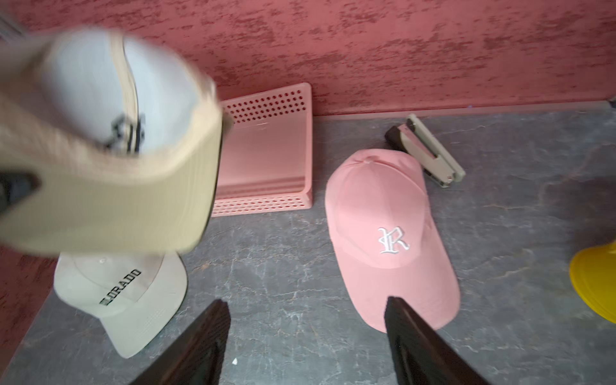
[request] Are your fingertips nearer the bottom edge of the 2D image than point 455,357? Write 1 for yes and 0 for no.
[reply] 0.
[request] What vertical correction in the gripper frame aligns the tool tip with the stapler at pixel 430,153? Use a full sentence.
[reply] The up/down move of the end effector in its own frame that lines it up with the stapler at pixel 430,153 is 34 mm down.
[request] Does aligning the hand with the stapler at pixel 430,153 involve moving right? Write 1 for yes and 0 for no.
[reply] 1
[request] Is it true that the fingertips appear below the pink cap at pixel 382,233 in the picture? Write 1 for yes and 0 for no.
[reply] 1.
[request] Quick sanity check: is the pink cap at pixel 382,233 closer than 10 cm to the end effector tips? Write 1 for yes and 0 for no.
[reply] 0
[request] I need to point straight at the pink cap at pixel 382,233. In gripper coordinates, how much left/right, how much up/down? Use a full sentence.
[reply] The sideways and vertical offset from the gripper's axis to the pink cap at pixel 382,233 is 106 mm to the right and 96 mm down.
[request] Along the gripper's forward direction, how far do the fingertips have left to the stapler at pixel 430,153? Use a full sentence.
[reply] For the fingertips to be even with the stapler at pixel 430,153, the arm must advance 318 mm.
